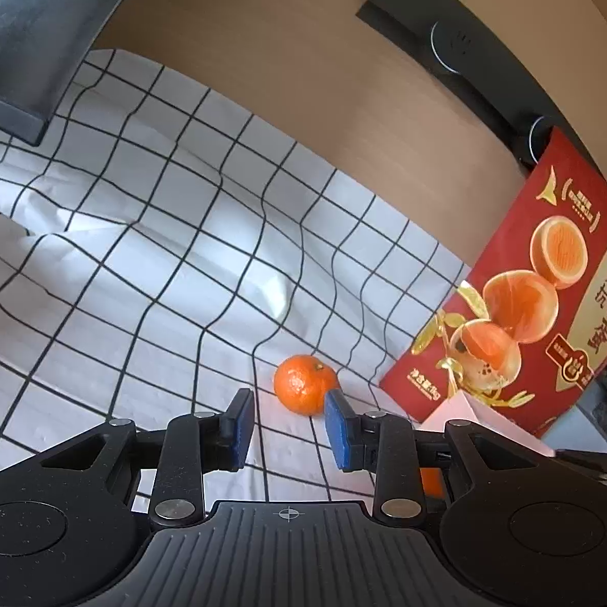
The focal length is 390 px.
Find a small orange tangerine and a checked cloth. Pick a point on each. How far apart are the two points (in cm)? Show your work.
Small orange tangerine: pixel (305, 383), depth ≈ 26.7 cm
Checked cloth: pixel (133, 274), depth ≈ 25.6 cm
Offset across the image ≈ 14.3 cm
Depth offset = 26.7 - 25.6 = 1.1 cm
Total distance = √(offset across the image² + depth offset²) = √(14.3² + 1.1²) = 14.3 cm
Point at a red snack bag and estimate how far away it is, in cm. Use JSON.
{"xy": [559, 295], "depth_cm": 32.7}
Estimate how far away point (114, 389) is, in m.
0.20
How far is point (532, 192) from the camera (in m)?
0.32
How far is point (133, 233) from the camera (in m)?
0.26
